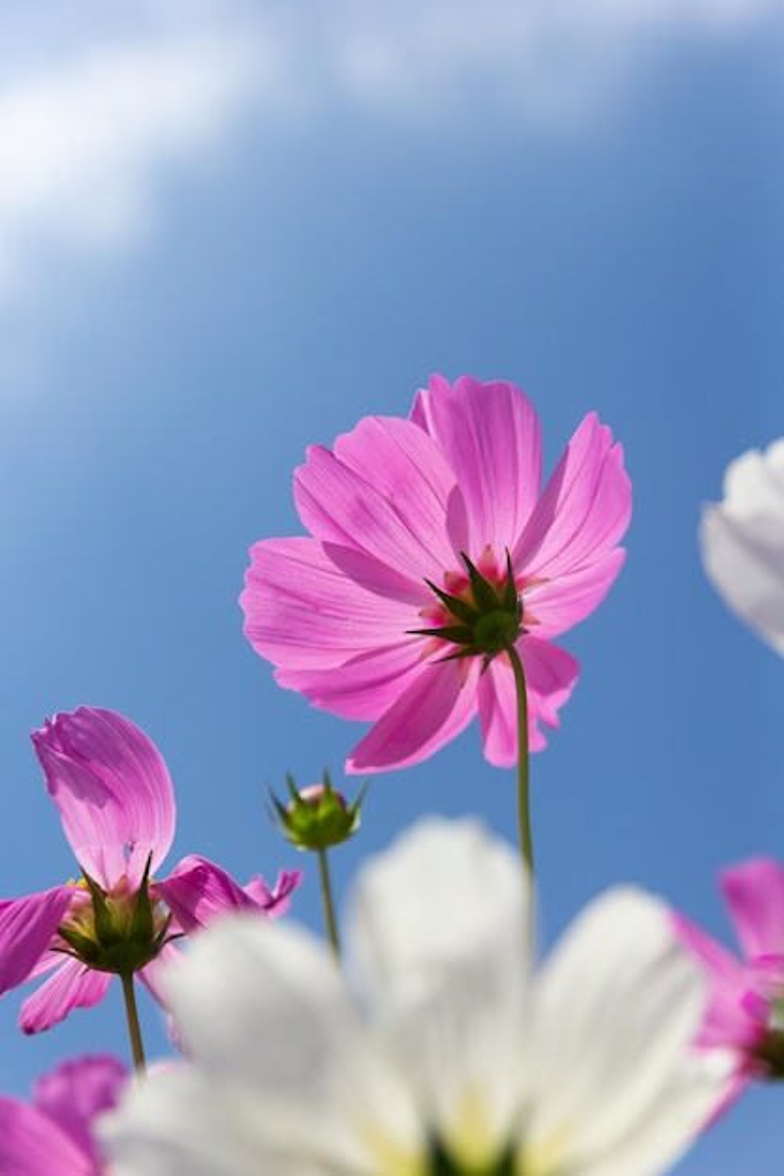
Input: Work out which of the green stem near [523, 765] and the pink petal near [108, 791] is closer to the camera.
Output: green stem
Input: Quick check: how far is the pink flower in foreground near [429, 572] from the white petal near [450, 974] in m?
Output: 0.223
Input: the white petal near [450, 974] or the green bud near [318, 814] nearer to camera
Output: white petal
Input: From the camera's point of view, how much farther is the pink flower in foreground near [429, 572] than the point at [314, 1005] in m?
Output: 0.223
